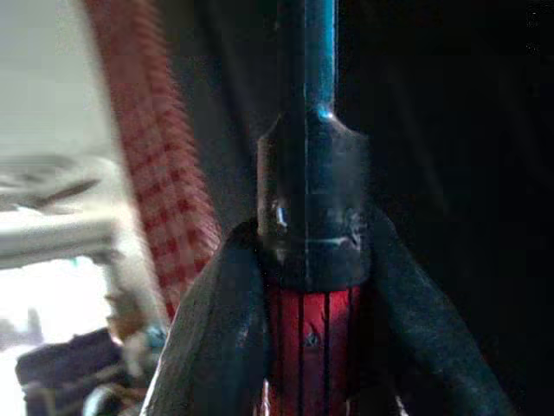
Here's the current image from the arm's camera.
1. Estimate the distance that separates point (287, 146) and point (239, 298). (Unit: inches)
Roughly 1.1 in
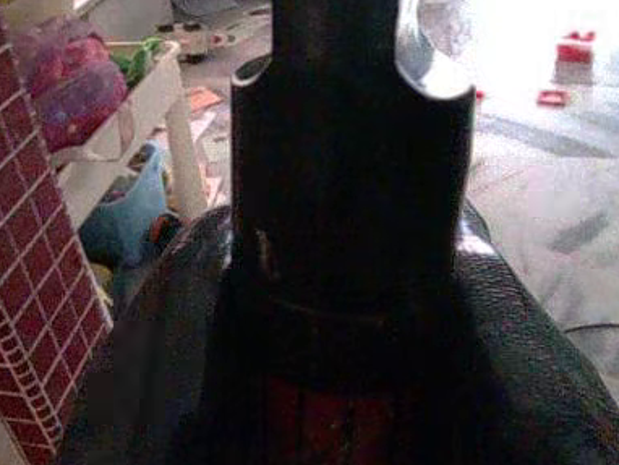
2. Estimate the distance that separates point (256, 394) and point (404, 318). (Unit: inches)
Roughly 0.8 in
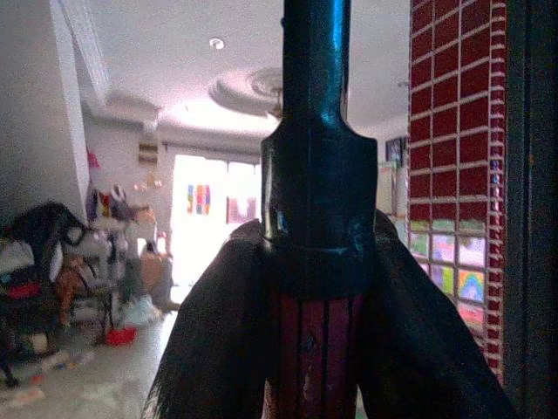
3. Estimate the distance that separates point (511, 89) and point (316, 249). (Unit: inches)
Roughly 22.3 in
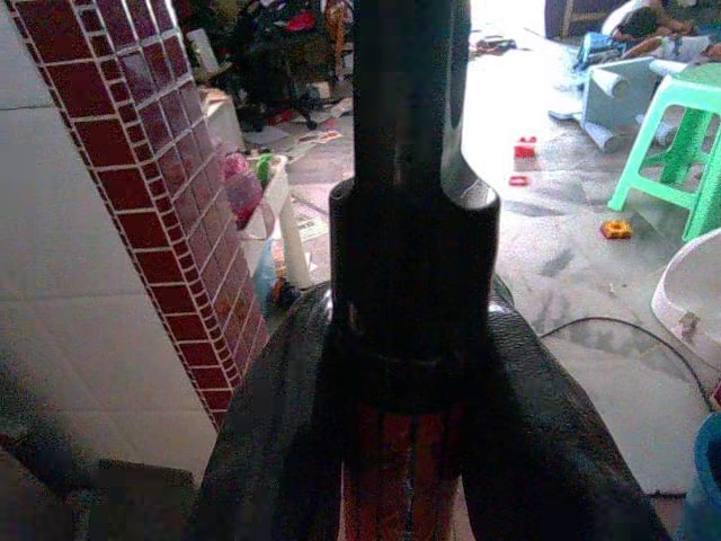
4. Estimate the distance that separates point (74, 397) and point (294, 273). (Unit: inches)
Roughly 24.8 in
